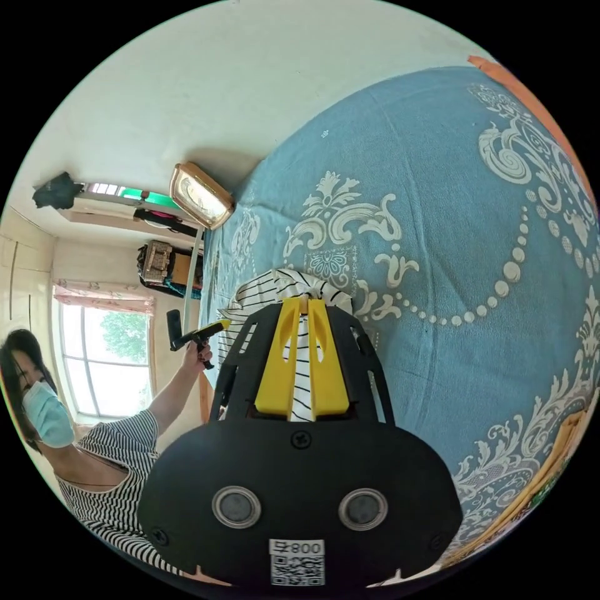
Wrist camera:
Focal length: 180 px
The spot at pixel x=255, y=224 and the spot at pixel x=432, y=211: which is further from the camera?
The spot at pixel x=255, y=224.

From the camera, how far is the spot at pixel x=245, y=255, in cm?
64.3 centimetres.

More than 68 centimetres between the camera and the spot at pixel x=309, y=219? True or false?
False.

Can you tell how far the spot at pixel x=179, y=224 is from the camera, in cm?
111.7 centimetres.

Looking at this photo, what's the depth of the spot at pixel x=189, y=295, in cm?
115.3 centimetres.

Is the spot at pixel x=167, y=217 in excess of 180 centimetres from the lens? True or false?
False.

